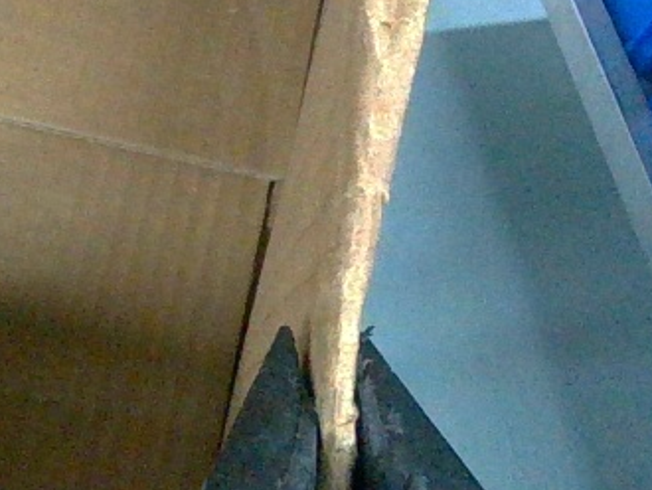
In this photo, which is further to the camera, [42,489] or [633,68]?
[633,68]

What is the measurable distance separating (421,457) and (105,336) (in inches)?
7.62

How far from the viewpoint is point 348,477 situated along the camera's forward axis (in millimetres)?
81

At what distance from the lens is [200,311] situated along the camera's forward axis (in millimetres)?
260

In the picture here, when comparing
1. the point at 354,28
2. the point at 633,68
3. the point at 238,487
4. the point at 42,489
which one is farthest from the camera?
the point at 633,68

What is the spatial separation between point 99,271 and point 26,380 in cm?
4.1

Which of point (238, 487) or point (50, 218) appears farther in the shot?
point (50, 218)

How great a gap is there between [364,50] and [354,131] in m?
0.012

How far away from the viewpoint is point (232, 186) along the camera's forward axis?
0.272m

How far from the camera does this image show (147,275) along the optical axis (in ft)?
0.853

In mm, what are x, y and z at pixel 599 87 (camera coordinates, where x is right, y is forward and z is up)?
(288, 858, 168)

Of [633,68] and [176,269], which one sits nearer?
[176,269]

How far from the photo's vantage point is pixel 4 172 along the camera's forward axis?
0.260 metres

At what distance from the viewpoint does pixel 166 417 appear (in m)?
0.249

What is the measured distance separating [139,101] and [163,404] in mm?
105

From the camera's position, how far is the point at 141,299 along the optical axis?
25.8 cm

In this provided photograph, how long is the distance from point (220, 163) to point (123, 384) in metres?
0.081

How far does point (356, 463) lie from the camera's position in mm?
80

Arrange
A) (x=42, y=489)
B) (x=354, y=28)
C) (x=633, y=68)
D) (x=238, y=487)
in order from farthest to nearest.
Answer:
1. (x=633, y=68)
2. (x=42, y=489)
3. (x=354, y=28)
4. (x=238, y=487)

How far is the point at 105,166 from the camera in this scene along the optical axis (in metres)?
0.267

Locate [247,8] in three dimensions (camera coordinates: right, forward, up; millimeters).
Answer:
(-30, 292, 90)

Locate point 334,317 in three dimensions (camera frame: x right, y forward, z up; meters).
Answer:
(0.001, 0.086, -0.008)
